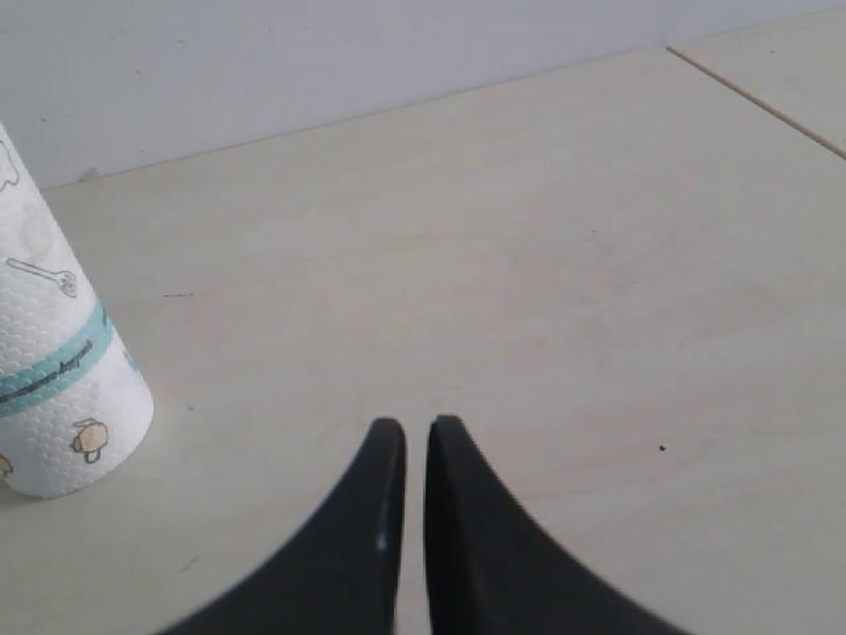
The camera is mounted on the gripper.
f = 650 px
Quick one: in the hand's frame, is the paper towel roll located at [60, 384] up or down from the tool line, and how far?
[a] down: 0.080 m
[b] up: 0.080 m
a
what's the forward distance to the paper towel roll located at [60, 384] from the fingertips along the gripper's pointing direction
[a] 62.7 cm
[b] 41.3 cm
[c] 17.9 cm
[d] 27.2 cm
c
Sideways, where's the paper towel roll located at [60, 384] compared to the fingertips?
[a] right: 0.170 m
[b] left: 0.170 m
b
